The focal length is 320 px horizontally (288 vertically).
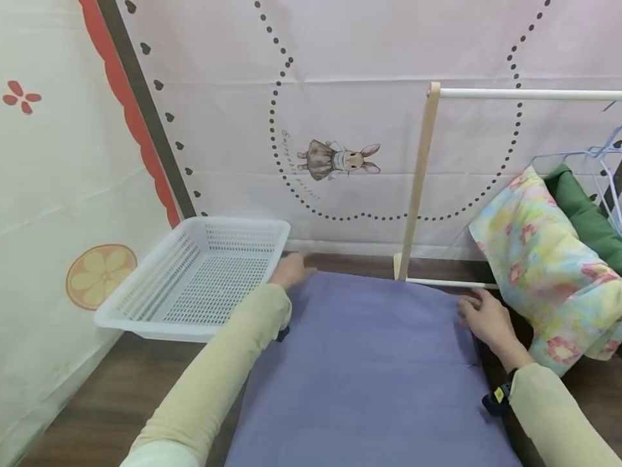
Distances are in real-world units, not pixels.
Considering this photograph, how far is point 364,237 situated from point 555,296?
1.419 feet

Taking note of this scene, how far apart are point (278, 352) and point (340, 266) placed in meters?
0.40

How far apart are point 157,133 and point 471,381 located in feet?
2.54

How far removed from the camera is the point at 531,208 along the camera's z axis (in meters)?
0.52

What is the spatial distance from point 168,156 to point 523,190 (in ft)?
2.40

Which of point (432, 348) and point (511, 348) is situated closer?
point (511, 348)

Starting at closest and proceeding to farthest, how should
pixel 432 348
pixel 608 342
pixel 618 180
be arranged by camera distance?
pixel 608 342
pixel 432 348
pixel 618 180

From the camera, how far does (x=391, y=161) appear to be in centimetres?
64.7

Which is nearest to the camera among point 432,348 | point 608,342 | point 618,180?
point 608,342

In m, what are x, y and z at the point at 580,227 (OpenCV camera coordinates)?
(0.434, -0.011, 0.464)

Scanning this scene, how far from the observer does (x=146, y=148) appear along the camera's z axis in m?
0.66

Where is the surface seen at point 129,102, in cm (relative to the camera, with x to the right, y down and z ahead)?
(-32.3, -26.3, 60.9)

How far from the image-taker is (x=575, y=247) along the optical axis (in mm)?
406

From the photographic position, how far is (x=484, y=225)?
64.6 cm

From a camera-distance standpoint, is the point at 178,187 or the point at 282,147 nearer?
the point at 282,147

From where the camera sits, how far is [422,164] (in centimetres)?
47.1

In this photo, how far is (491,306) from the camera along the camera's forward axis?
48.9 cm

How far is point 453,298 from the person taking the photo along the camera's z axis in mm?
597

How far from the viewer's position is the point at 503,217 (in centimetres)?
60.9

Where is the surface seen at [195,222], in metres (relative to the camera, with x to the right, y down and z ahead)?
(-0.281, -0.029, 0.817)

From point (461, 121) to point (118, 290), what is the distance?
28.97 inches

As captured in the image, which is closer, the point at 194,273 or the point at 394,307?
the point at 394,307

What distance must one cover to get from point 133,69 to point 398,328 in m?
0.70
